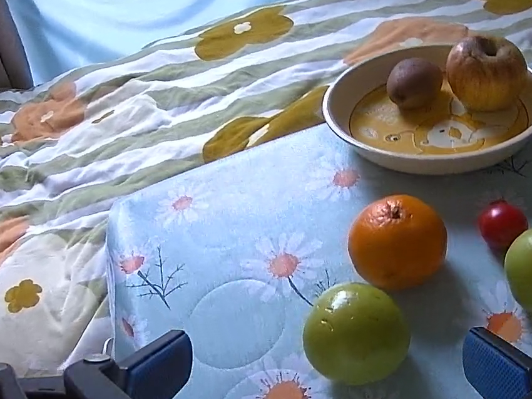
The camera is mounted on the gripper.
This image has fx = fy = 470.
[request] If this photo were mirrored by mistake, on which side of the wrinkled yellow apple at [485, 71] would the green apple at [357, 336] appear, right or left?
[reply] right
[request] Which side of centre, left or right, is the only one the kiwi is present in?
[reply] right
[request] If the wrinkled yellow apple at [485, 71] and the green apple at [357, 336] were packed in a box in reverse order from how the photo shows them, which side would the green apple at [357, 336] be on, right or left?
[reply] right
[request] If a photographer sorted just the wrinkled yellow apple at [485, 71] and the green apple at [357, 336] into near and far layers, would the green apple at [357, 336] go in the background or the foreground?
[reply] the foreground
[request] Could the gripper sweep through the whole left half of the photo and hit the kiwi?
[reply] no
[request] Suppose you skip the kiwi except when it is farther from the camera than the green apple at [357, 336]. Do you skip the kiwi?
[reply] no
